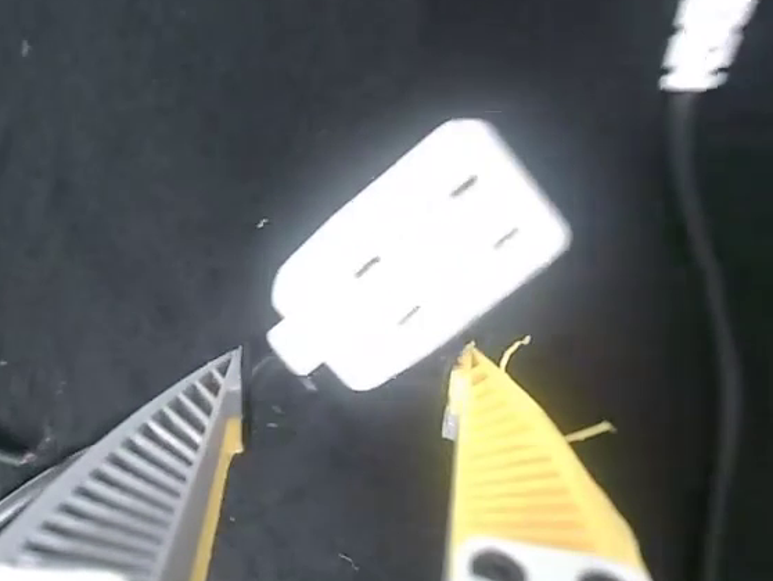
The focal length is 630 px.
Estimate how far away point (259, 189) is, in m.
0.133
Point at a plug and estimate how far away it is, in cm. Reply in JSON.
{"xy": [716, 18], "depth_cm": 12.3}
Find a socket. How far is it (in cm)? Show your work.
Location: (420, 255)
Opposite edges: (282, 362), (525, 170)
Size in the image = sqrt((525 - 282)^2 + (362 - 170)^2) = 310 px
True size: about 6.6 cm
Depth = focal length * true size / size in the image = 630 * 6.6 / 310 = 13.4 cm
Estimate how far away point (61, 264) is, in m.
0.138
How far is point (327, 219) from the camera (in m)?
0.134
